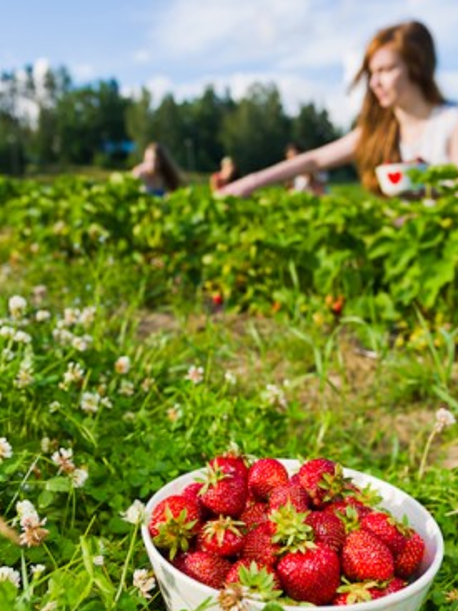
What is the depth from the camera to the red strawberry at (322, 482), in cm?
38.5
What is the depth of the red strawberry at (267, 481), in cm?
39.2
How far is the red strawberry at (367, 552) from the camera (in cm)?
32.6
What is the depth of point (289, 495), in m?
0.364
